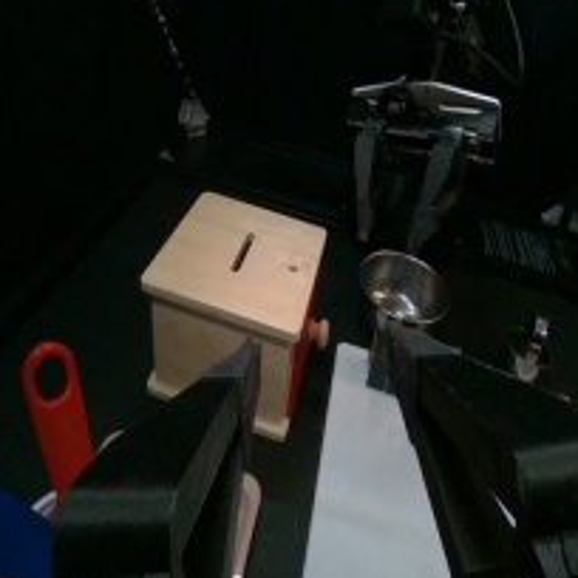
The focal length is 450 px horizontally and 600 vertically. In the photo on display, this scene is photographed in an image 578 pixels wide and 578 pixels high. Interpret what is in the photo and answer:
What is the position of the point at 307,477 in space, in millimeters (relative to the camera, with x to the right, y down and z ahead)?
(17, 126, 398)

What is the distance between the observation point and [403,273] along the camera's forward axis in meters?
0.559

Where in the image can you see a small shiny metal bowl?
(398, 284)

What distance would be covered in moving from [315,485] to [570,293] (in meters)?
0.480

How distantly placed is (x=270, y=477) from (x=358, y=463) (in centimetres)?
8.2

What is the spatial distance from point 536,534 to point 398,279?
1.648 ft

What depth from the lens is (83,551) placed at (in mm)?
71

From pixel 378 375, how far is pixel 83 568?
1.365ft

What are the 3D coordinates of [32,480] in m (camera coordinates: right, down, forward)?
(-0.206, 0.115, 0.369)

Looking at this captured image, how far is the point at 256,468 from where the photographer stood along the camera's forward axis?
1.304 feet

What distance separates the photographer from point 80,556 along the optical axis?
0.232 ft

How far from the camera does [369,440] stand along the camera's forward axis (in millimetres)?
427

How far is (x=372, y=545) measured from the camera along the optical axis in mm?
362

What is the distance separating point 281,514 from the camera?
0.372m

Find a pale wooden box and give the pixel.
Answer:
(236,284)

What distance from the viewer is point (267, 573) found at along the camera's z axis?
0.341 meters
